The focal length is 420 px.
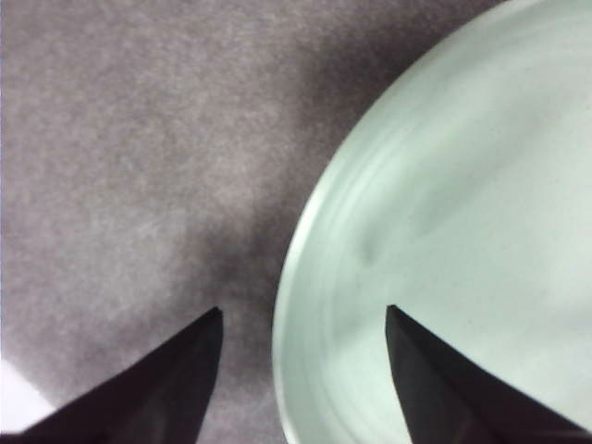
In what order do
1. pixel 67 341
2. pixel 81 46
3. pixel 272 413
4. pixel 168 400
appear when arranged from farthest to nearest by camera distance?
pixel 272 413
pixel 67 341
pixel 81 46
pixel 168 400

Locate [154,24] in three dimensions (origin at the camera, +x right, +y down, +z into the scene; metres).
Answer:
(-0.039, -0.052, 0.111)

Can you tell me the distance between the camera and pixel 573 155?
5.49 inches

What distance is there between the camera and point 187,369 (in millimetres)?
92

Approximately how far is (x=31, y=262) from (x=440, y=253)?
5.02 inches

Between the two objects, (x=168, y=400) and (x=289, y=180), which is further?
(x=289, y=180)

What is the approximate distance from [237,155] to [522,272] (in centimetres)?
10.9

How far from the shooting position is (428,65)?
9.8 cm

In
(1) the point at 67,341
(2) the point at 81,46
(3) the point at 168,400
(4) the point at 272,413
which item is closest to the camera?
(3) the point at 168,400

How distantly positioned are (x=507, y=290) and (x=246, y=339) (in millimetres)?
95

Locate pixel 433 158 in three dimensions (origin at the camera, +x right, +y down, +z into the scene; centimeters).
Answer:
(4.0, -1.9, 12.9)

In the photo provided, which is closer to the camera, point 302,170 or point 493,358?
point 302,170

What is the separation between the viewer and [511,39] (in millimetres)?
113

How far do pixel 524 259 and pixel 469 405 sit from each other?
92 mm

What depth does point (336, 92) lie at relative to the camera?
123mm

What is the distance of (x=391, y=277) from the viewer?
14.1cm

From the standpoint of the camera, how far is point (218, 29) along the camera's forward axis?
4.48 inches

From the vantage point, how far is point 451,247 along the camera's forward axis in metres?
0.143

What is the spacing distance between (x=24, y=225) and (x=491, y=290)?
15.2 cm

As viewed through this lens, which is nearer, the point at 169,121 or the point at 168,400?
the point at 168,400

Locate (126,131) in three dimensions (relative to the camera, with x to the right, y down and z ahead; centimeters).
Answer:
(-4.9, -2.5, 11.7)

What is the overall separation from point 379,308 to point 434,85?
0.072 meters

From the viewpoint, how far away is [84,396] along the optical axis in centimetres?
7.7
